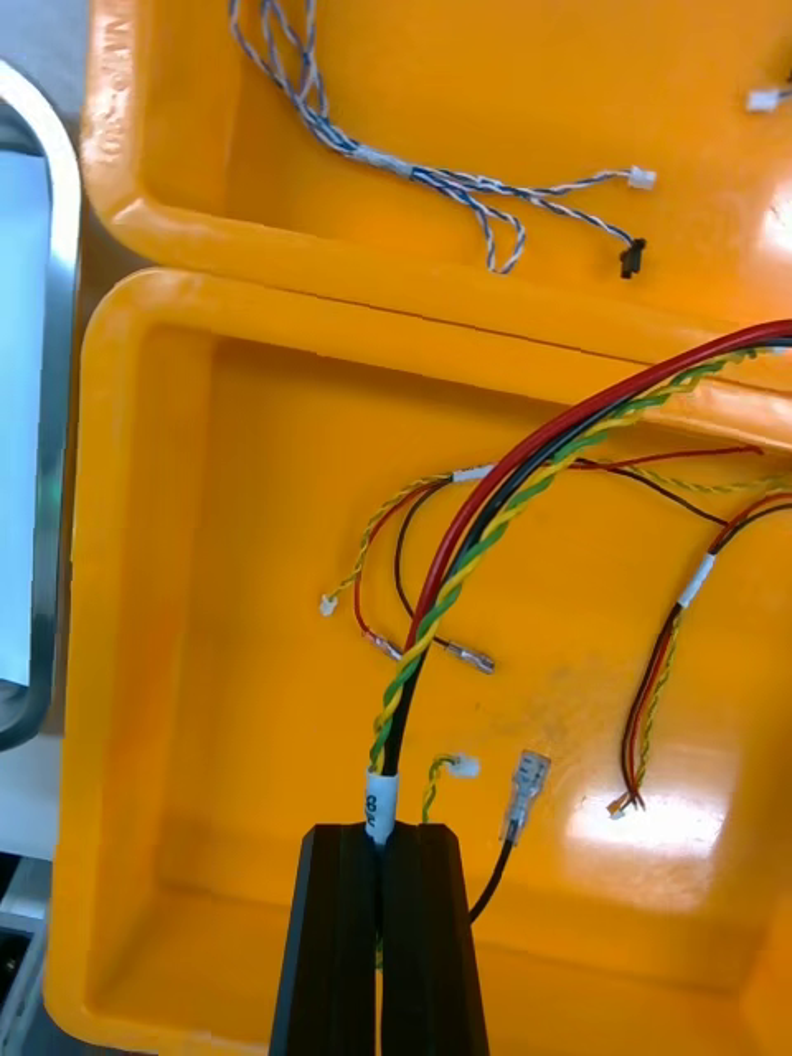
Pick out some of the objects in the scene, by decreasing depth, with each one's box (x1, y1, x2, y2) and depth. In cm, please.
- orange plastic bin: [46, 272, 792, 1056], 25.7 cm
- blue white twisted cable: [229, 0, 655, 277], 22.1 cm
- orange plastic bin: [82, 0, 792, 358], 20.2 cm
- metal-rimmed tray: [0, 59, 81, 751], 20.0 cm

